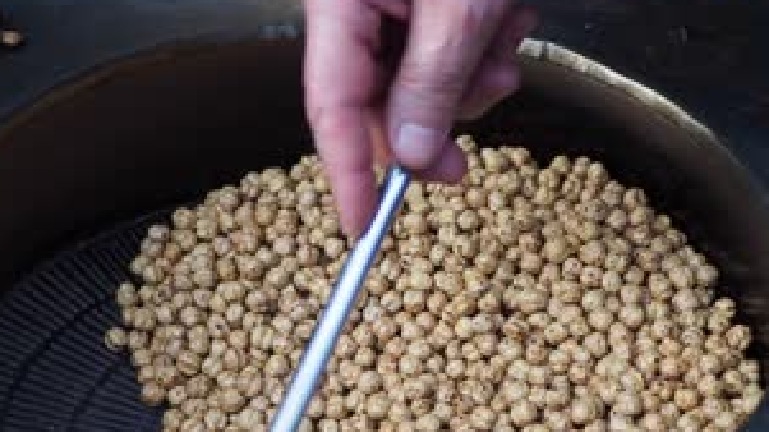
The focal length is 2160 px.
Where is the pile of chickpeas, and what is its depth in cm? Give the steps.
Position in the image: (438, 359)
Opposite edges: (116, 348), (754, 364)
Size in pixels = √((754 - 116)² + (364 - 348)²) = 638 px
Actual size ≈ 27.1 cm
Distance = focal length · actual size / size in pixels = 2160 · 27.1 / 638 = 91.7 cm
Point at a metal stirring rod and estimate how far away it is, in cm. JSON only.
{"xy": [310, 366], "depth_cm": 77.3}
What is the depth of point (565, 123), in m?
0.973
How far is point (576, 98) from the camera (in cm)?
95.9
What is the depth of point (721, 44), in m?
0.946
